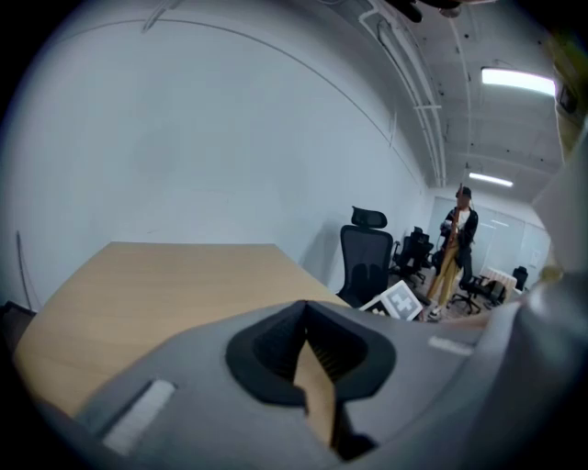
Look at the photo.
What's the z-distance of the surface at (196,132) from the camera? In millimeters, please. 493mm
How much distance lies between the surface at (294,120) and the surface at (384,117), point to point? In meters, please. 1.375m
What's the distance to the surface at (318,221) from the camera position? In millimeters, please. 1093mm
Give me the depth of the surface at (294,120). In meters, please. 0.744m
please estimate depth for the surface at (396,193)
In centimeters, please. 178.3cm
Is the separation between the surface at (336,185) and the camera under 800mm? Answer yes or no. no
